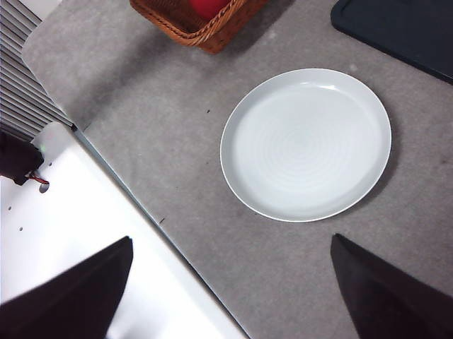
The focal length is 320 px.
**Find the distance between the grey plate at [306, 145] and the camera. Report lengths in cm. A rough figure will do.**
36 centimetres

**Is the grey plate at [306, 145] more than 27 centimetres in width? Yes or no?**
No

